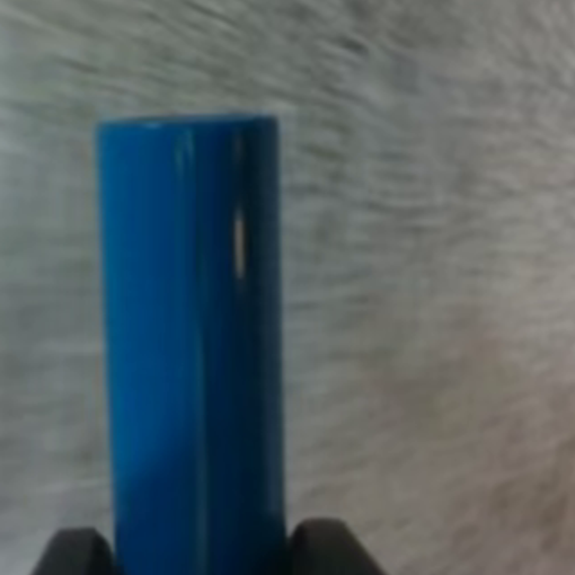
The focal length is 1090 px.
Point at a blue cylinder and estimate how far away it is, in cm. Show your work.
Location: (187, 185)
Opposite edges: (111, 403), (279, 396)
Span in pixels = √((279 − 111)² + (403 − 396)²) = 168 px
Physical span ≈ 1.4 cm
Distance = focal length × physical span ÷ span in pixels = 1090 × 1.4 ÷ 168 = 9.1 cm
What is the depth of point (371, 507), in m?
0.156
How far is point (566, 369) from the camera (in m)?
0.146
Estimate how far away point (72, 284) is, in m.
0.155
